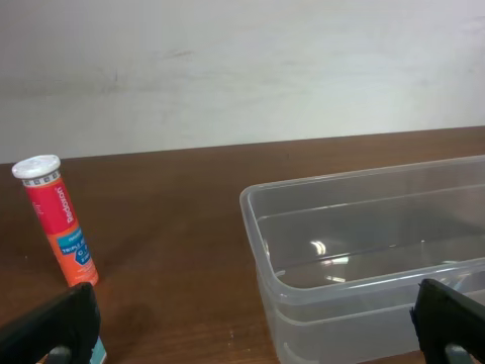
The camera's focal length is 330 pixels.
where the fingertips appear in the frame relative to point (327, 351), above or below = above
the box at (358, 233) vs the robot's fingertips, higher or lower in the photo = higher
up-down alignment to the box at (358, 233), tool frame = 12.7 cm down
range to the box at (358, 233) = 34.5 cm
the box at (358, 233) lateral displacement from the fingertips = 10.3 cm to the right
